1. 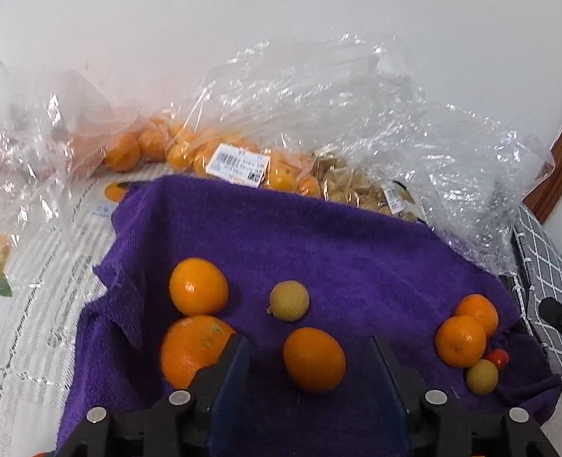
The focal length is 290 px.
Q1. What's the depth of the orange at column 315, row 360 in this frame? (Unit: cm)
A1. about 13.3 cm

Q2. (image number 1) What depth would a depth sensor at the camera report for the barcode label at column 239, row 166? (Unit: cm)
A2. about 28.8 cm

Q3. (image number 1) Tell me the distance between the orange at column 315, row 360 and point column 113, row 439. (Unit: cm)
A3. about 10.2 cm

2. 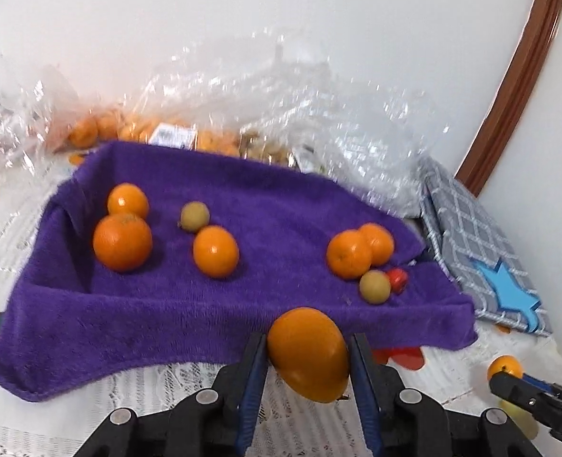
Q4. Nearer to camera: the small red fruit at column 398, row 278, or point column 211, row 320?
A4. point column 211, row 320

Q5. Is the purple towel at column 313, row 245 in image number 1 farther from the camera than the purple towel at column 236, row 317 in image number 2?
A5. yes

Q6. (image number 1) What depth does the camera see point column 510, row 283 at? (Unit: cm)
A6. about 29.6 cm

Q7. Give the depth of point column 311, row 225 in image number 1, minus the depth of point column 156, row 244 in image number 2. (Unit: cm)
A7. 4.4 cm

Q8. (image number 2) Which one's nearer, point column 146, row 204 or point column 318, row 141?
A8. point column 146, row 204

